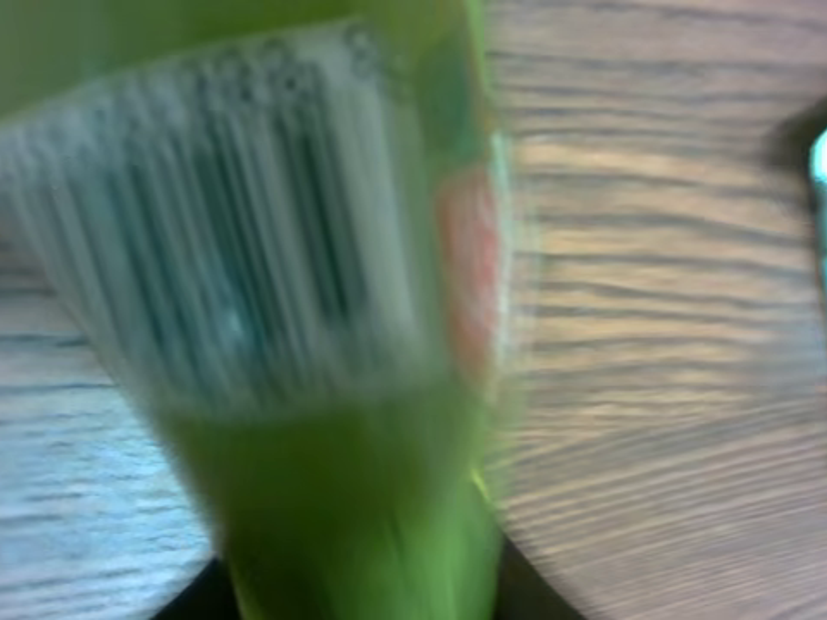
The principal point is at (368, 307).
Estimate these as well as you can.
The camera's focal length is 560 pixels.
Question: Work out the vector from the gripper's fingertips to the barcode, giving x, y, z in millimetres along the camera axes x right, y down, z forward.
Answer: [-24, -44, -5]

